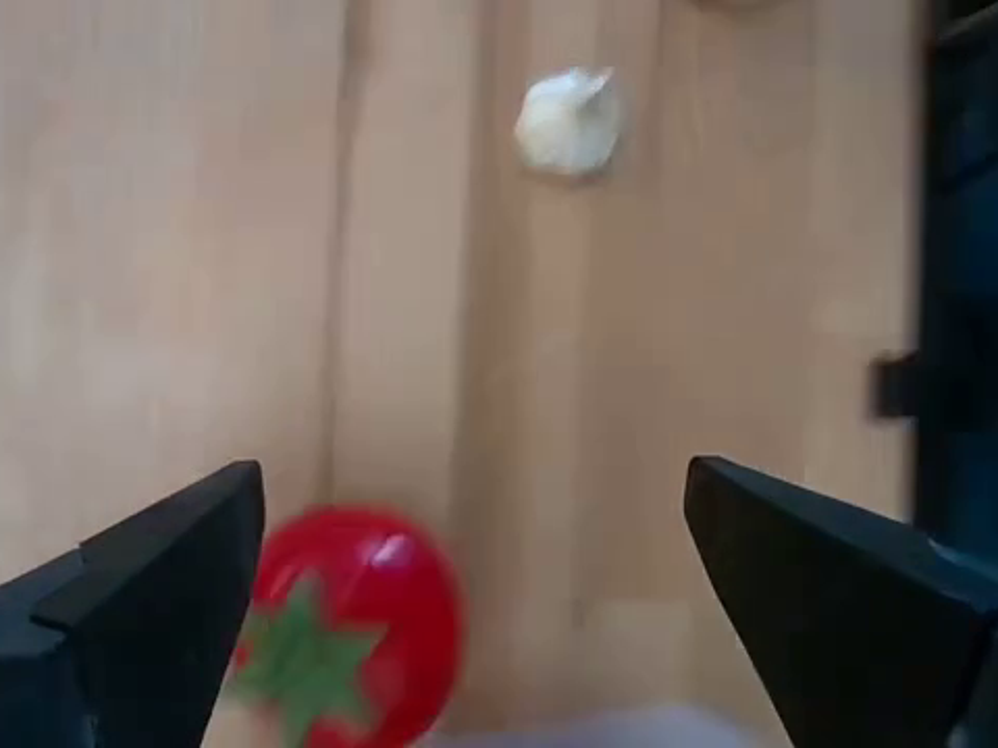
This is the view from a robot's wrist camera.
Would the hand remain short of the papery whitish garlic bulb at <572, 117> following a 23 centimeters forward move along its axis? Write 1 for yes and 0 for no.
0
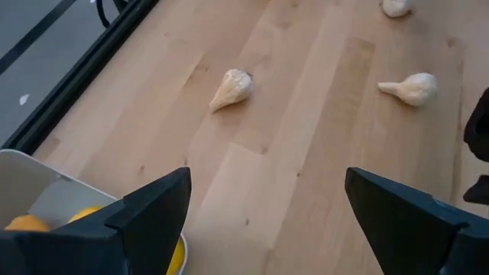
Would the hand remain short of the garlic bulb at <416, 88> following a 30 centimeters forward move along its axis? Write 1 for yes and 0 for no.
0
